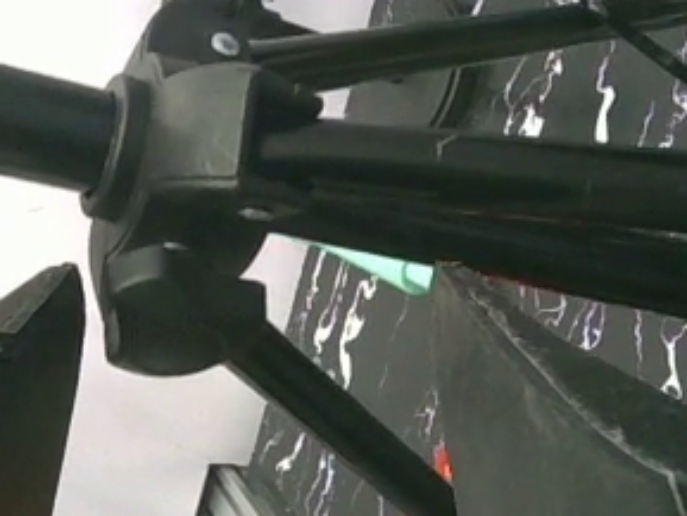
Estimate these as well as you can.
Question: How far does the surface at (574, 262) sit from the surface at (317, 222)?
Answer: 5.8 cm or so.

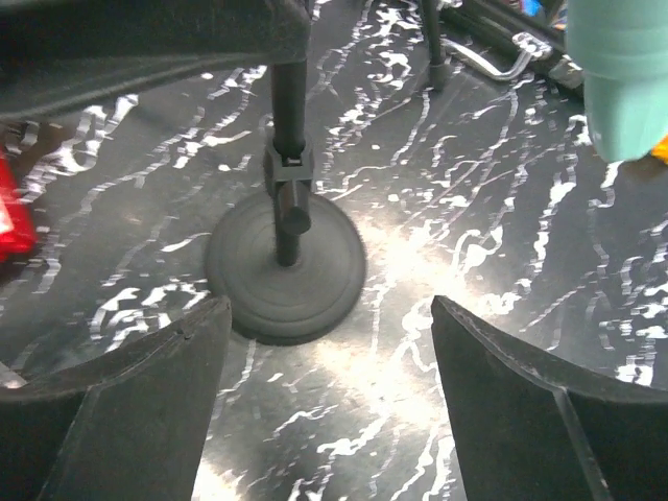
Question: How far does the surface at (2, 118) sit from the surface at (529, 411)?
Answer: 12.2 cm or so.

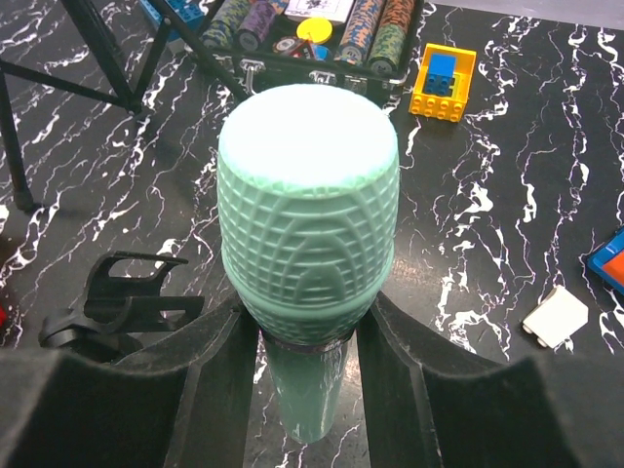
Question: How far does the surface at (491, 127) sit from the surface at (553, 145)?
Answer: 7.4 cm or so.

